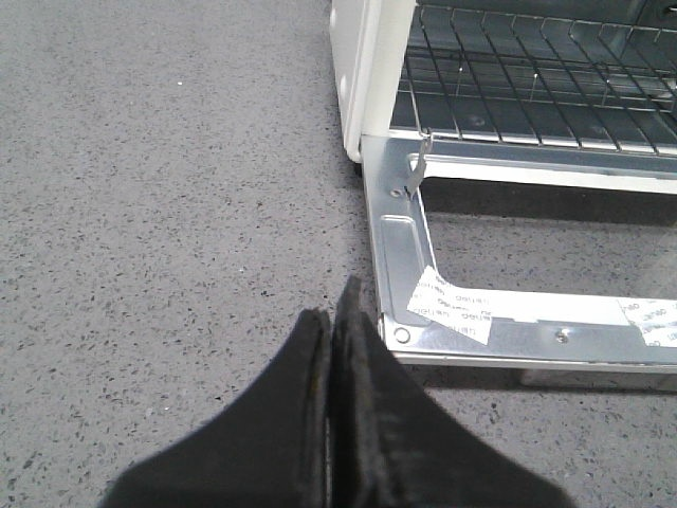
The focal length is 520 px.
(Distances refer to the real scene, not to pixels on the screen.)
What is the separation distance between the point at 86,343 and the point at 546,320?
0.704 feet

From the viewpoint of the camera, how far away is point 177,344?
25.0 cm

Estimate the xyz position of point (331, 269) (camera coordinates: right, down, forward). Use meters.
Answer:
(-0.004, 0.022, 0.298)

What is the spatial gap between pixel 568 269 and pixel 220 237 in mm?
212

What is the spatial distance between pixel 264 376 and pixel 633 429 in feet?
0.742

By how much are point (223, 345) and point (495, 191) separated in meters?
0.222

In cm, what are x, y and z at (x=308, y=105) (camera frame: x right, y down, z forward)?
(-2.6, -10.5, 43.6)

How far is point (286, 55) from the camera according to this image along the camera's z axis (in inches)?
19.82

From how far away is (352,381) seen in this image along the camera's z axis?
8.9 centimetres

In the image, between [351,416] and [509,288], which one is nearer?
[351,416]

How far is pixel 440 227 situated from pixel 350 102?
98 millimetres

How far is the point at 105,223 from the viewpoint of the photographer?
0.305 meters

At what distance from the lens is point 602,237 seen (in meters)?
0.346

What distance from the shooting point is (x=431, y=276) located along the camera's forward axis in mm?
249

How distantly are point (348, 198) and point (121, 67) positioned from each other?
0.247 meters

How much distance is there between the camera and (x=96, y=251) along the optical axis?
0.288 metres

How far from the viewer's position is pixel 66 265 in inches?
10.98

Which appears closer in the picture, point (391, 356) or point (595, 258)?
point (391, 356)

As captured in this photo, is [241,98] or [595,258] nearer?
[595,258]

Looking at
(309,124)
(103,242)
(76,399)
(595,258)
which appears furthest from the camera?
(309,124)

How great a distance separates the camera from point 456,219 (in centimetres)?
34.4

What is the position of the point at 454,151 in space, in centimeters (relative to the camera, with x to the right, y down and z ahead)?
(7.3, -5.0, 32.8)

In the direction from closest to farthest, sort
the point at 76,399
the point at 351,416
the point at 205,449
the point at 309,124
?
the point at 205,449 → the point at 351,416 → the point at 76,399 → the point at 309,124
